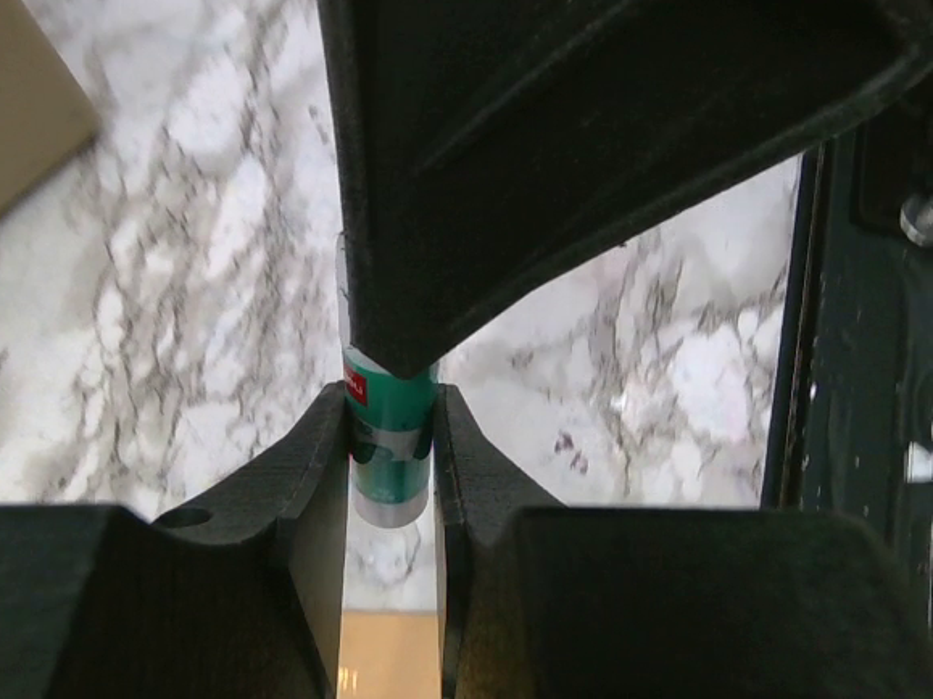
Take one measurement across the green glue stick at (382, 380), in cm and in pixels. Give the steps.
True size ≈ 1.9 cm
Endpoints: (346, 383), (436, 376)
Size in pixels = √((436 − 346)² + (383 − 376)²) = 90 px
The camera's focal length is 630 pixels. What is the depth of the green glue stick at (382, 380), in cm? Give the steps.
Distance from the camera = focal length × true size / size in pixels = 630 × 1.9 / 90 = 13.3 cm
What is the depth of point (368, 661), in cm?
26.5
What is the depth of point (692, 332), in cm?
31.9
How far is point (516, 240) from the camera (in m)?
0.085
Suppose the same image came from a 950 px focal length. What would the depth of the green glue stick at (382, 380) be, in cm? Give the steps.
Distance from the camera = focal length × true size / size in pixels = 950 × 1.9 / 90 = 20.1 cm
